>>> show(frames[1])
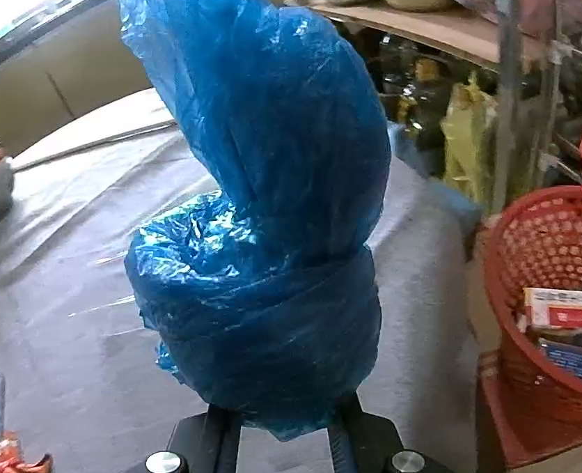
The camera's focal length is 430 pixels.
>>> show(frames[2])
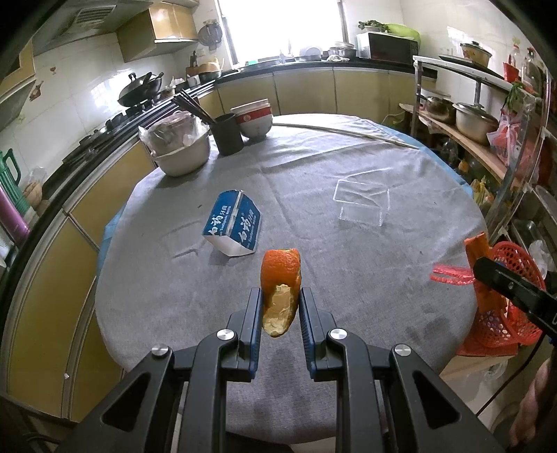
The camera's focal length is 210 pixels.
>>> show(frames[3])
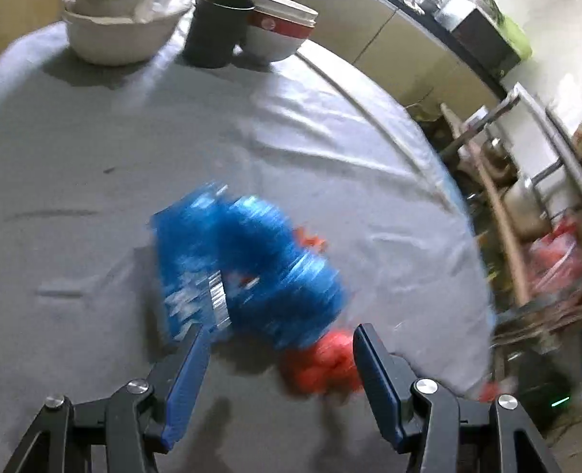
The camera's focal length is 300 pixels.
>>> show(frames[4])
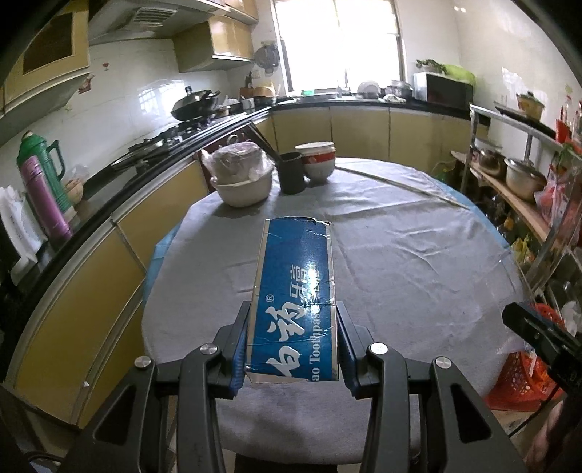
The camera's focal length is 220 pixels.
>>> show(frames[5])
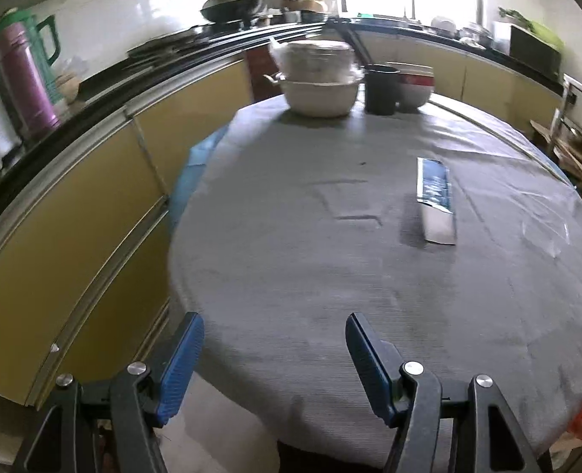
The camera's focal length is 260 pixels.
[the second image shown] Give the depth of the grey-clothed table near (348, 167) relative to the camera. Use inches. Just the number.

16.1

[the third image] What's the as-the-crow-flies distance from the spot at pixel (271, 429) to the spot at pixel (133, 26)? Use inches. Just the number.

16.4

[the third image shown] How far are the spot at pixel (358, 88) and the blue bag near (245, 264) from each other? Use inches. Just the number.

19.4

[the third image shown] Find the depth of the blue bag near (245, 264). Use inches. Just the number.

7.0

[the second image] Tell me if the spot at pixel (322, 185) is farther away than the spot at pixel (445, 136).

No.

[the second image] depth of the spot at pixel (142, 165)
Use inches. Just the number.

25.7

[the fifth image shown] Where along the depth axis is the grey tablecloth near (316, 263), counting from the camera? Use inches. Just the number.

10.1

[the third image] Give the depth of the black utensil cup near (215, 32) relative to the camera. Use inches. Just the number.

12.2

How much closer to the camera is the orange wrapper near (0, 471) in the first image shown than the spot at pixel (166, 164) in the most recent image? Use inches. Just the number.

10.7

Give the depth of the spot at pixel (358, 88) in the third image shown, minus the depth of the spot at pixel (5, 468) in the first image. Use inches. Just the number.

12.0

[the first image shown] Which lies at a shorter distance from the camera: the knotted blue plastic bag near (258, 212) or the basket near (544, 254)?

knotted blue plastic bag

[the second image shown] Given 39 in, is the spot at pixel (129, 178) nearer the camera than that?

Yes.

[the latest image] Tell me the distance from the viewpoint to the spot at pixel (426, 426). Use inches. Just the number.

1.8

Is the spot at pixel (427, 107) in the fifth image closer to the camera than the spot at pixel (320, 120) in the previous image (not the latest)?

Yes.

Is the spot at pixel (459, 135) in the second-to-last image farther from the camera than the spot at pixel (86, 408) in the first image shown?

Yes.

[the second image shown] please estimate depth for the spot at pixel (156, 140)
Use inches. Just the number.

17.1

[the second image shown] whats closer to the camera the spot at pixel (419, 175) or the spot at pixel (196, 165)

spot at pixel (419, 175)

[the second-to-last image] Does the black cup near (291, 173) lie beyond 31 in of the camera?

No.

